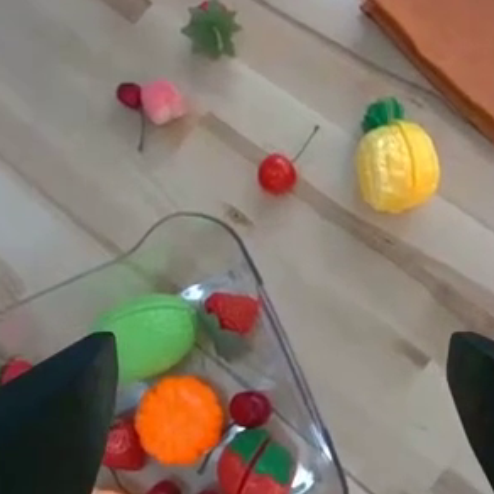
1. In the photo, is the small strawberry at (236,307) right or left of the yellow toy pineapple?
left
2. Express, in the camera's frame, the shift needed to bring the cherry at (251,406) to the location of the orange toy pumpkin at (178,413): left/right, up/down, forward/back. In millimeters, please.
left: 41mm, down: 1mm and back: 12mm
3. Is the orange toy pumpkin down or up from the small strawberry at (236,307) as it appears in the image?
down
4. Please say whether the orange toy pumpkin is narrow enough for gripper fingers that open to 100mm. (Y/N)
Y
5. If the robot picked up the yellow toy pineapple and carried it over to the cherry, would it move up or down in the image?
down
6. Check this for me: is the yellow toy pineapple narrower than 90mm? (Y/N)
Y
